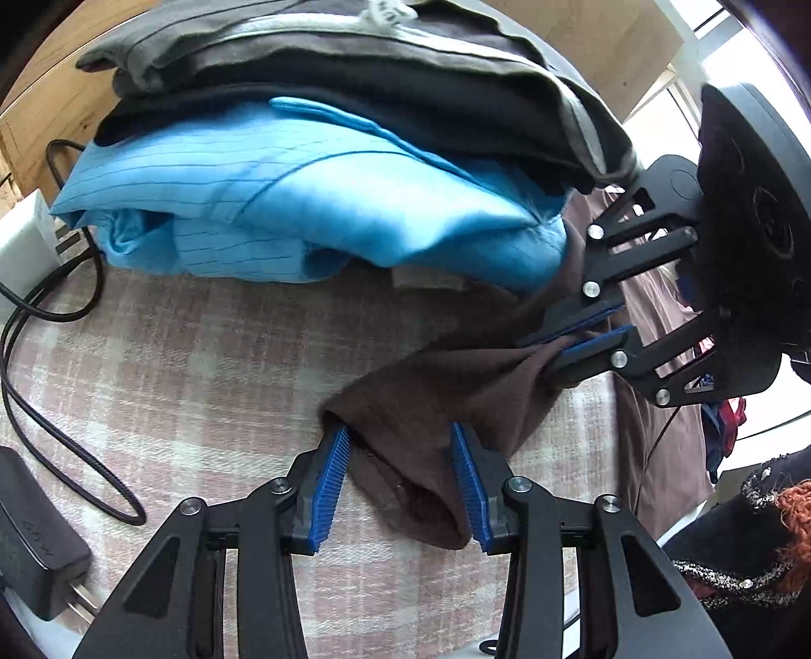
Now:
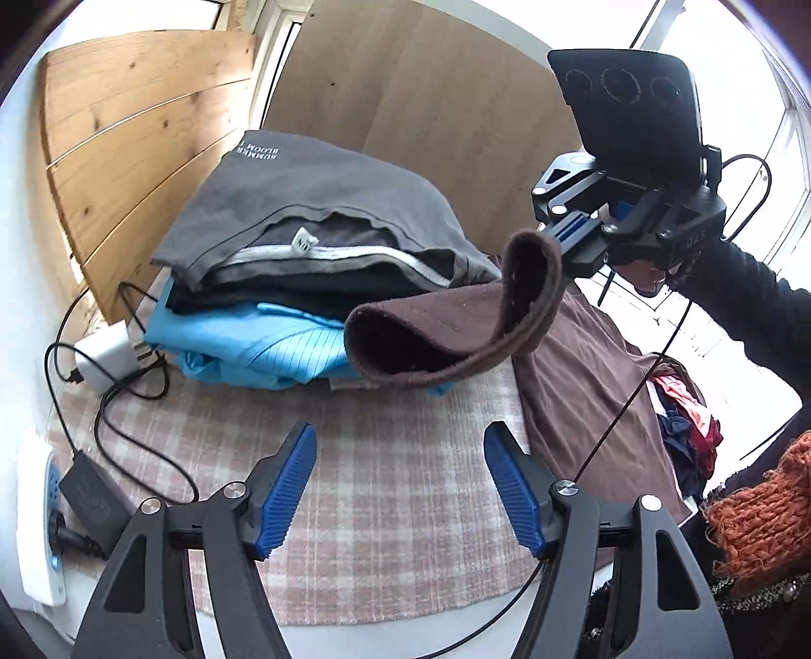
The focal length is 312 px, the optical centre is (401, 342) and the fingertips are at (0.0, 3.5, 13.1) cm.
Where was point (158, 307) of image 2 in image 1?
[87, 151]
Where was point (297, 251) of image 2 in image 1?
[372, 21]
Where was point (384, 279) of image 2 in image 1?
[526, 108]
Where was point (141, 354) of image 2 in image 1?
[62, 242]
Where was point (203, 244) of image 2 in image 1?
[175, 15]
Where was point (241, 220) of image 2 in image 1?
out of view
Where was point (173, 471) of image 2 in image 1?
[105, 452]
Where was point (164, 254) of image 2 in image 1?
[100, 42]
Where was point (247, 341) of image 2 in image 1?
[237, 162]
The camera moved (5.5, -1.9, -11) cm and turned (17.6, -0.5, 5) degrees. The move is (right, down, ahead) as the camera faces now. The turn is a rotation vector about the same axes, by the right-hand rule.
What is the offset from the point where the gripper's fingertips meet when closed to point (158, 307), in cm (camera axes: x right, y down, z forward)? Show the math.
In image 1: (87, 151)
Lens distortion: too large to triangulate
Depth ≈ 18.4 cm
Right of the camera ≈ -18.6 cm
Down from the camera ≈ -2.7 cm
Offset = (right, down, depth) − fingertips = (-18.6, -2.7, 18.4) − (0.0, 3.5, 13.1) = (-18.6, -6.2, 5.3) cm
If I closed now, would that point be between the fingertips? no
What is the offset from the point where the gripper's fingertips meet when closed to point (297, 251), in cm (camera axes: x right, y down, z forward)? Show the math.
In image 1: (372, 21)
Lens distortion: too large to triangulate
Depth ≈ 19.8 cm
Right of the camera ≈ -7.1 cm
Down from the camera ≈ -6.2 cm
Offset = (right, down, depth) − fingertips = (-7.1, -6.2, 19.8) − (0.0, 3.5, 13.1) = (-7.1, -9.7, 6.7) cm
If I closed now, would that point be between the fingertips? no
